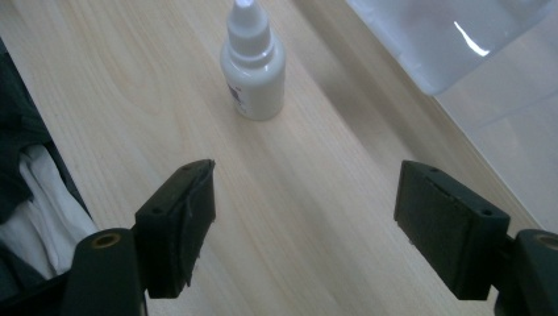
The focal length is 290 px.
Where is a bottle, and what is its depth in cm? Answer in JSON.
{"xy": [254, 62], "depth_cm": 12.2}
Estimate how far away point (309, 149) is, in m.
0.17
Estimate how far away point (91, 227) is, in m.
0.23
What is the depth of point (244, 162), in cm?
17.0
